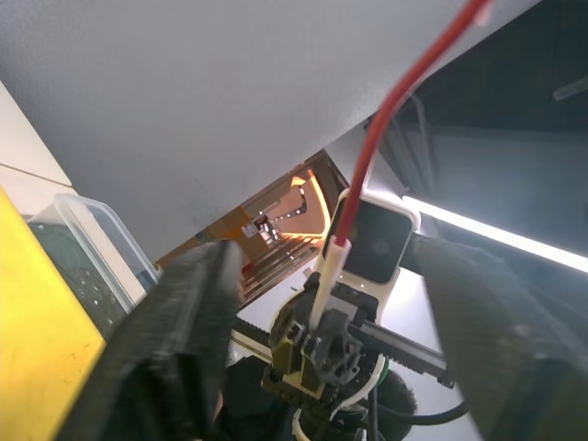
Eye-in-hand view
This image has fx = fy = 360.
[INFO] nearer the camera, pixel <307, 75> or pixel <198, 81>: Pixel <198, 81>.
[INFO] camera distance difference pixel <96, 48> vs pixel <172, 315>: 60.1cm.
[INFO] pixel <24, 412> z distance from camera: 20.8cm.
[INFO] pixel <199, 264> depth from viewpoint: 8.0cm.
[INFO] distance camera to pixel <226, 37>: 69.9cm.
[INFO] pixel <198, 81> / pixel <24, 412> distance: 64.2cm.
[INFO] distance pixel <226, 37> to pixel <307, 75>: 20.8cm.
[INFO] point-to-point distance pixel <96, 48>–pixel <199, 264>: 75.6cm.
